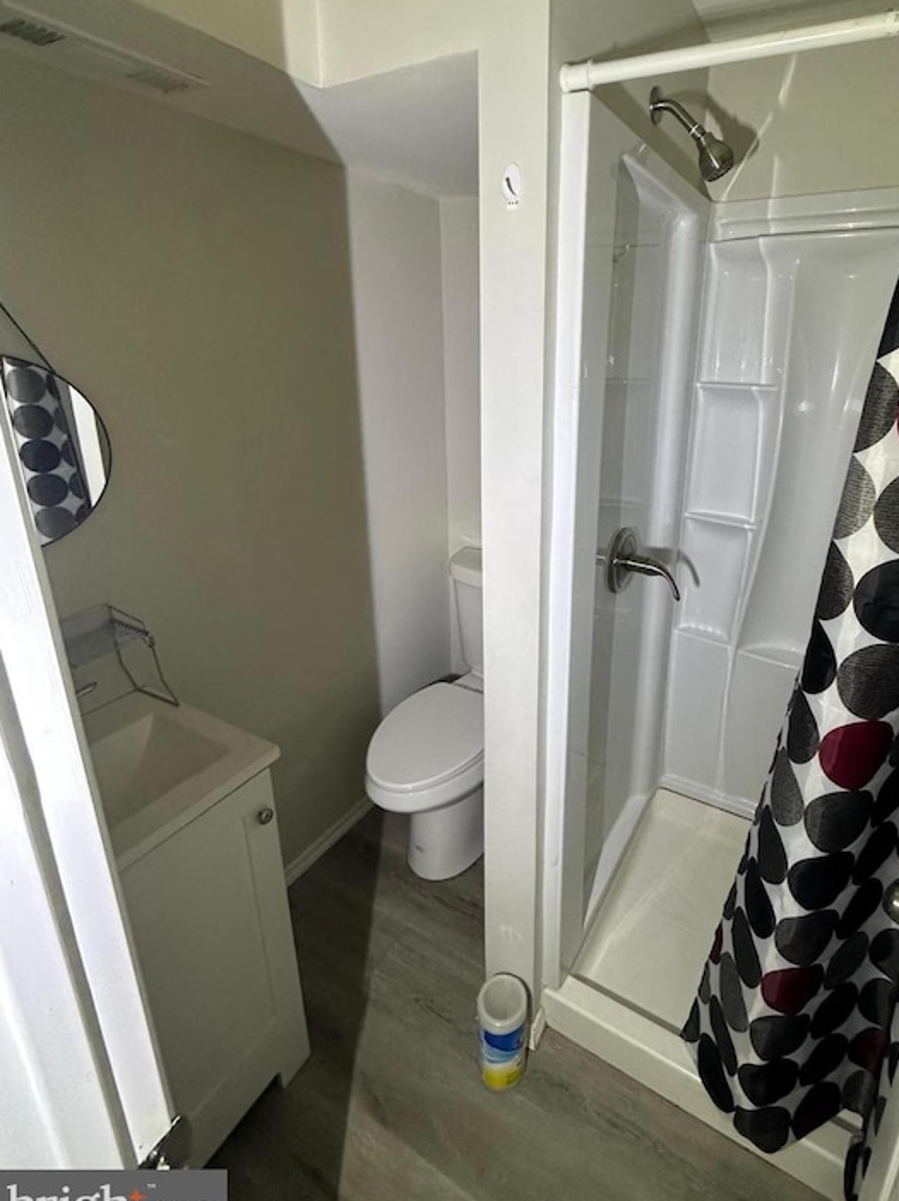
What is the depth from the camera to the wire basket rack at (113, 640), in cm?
132.0
